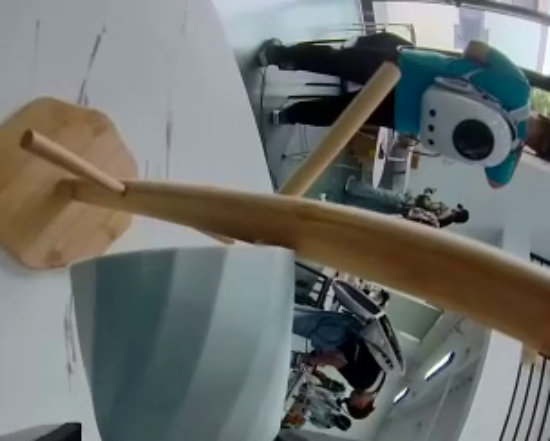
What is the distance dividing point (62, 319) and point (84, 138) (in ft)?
0.640

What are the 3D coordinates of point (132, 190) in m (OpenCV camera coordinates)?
(-0.080, -0.021, 0.148)

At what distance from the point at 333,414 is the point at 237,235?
3471 mm

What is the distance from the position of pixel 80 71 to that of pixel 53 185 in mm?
117

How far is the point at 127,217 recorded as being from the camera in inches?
10.91

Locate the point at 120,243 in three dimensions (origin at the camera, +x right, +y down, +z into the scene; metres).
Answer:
(-0.174, 0.019, 0.281)

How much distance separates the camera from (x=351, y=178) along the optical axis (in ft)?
11.837

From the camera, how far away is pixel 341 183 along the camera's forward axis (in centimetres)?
357.7

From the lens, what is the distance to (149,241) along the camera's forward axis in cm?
32.1

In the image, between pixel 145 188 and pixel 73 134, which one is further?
pixel 73 134

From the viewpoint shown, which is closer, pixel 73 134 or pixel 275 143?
pixel 73 134

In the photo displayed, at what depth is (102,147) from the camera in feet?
0.790

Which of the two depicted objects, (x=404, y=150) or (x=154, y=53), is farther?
(x=404, y=150)

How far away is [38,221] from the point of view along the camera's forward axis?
0.189m

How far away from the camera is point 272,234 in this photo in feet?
0.350

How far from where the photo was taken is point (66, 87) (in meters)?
0.208

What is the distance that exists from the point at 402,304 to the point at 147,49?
594.5cm

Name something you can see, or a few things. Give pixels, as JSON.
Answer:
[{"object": "pale grey-blue cup", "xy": [187, 373]}]
